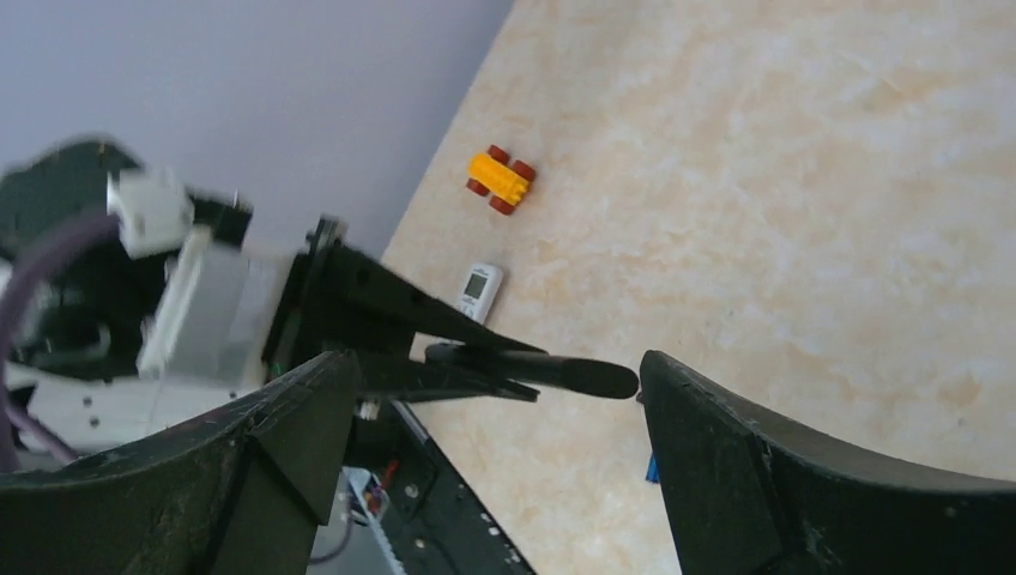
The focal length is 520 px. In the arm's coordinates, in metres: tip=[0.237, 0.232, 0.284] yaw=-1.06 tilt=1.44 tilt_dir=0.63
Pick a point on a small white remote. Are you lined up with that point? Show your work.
Small white remote: pixel (478, 289)
Going straight down, the gripper lands at: (789, 484)
Offset right in the picture ≈ -0.257 m
Offset up in the picture ≈ 0.233 m
Picture right, in the arm's axes = (cos(yaw), sin(yaw)) = (cos(-1.06), sin(-1.06)) = (0.489, -0.872)
Picture up, in the arm's axes = (-sin(yaw), cos(yaw)) = (0.872, 0.489)
Move = offset right · picture right + offset up · picture up = -0.257 · (0.489, -0.872) + 0.233 · (0.872, 0.489) = (0.078, 0.338) m
Goal = tip + move = (0.237, 0.232) + (0.078, 0.338) = (0.315, 0.570) m
Length of the move = √(0.078² + 0.338²) = 0.347 m
Lined up (within 0.02 m)? 0.347 ≥ 0.02, so no
